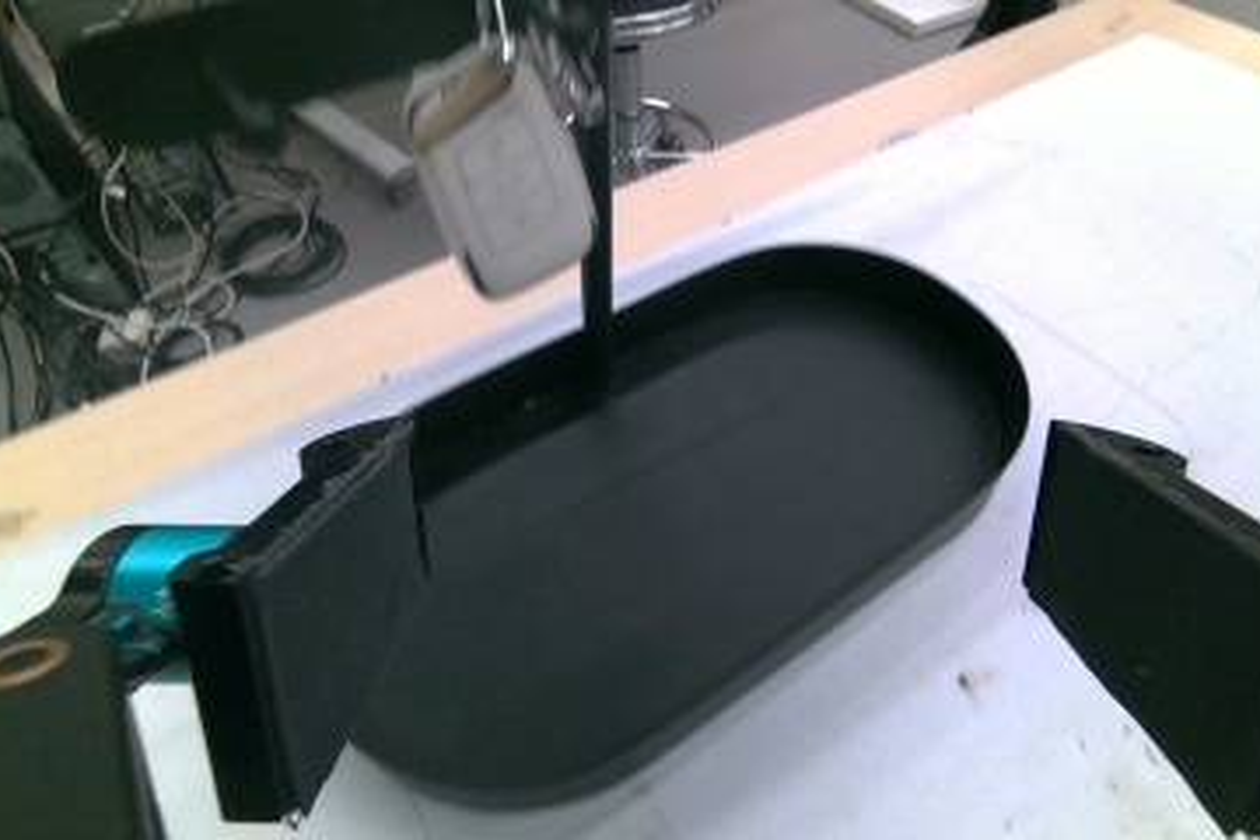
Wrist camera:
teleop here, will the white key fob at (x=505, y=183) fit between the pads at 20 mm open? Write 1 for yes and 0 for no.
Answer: 0
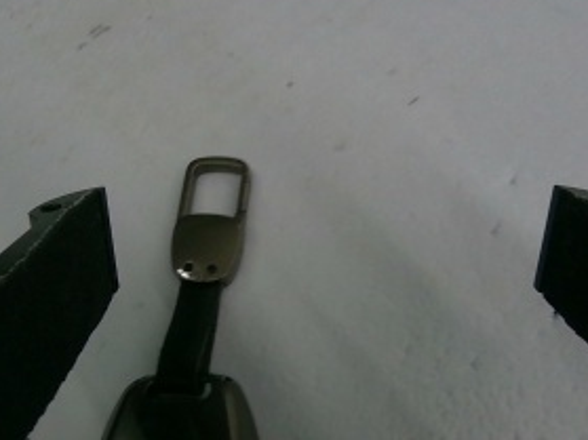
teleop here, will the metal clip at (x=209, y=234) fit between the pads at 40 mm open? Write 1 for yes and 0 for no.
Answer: 1
